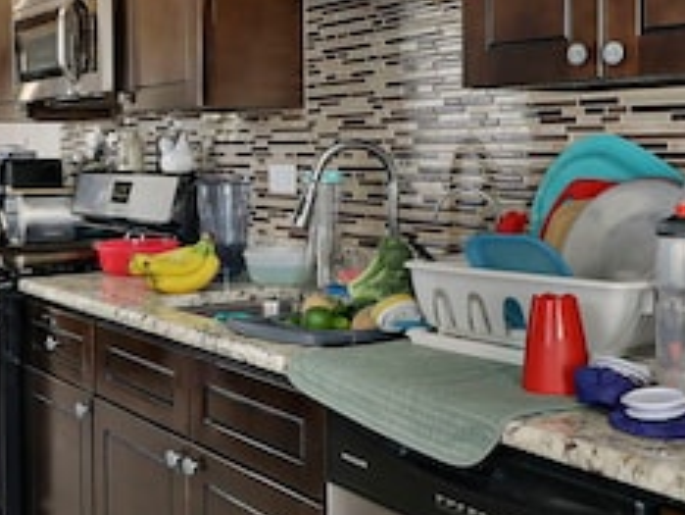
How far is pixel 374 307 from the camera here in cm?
206

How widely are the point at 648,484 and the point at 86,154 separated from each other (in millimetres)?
3154

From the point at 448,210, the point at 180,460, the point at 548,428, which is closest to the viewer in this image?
the point at 548,428

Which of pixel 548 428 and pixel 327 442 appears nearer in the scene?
pixel 548 428

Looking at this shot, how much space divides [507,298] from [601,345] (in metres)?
0.16

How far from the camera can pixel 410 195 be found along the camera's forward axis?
2.65 m

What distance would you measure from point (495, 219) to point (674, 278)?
932 mm

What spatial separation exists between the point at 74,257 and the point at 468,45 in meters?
1.44

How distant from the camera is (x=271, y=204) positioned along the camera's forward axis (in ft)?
10.2

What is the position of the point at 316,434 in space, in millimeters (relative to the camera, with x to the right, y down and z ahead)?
(-48, 289, 1776)

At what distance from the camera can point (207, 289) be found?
2.59 m

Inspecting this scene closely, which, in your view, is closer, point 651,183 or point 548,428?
point 548,428

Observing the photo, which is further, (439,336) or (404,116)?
(404,116)

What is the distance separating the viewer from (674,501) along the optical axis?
1.24 meters

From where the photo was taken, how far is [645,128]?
2.09 meters

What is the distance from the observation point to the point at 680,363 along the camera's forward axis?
151 centimetres

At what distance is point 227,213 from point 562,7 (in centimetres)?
146

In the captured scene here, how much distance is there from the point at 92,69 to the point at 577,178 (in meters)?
1.77

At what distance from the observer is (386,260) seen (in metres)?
2.22

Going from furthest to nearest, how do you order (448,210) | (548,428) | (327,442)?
(448,210), (327,442), (548,428)

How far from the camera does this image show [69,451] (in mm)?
2599

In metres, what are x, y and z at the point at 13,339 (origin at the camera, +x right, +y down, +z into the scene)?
(-0.89, 0.22, 2.78)

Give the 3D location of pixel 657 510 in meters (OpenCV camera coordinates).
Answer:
(0.35, 0.28, 1.26)
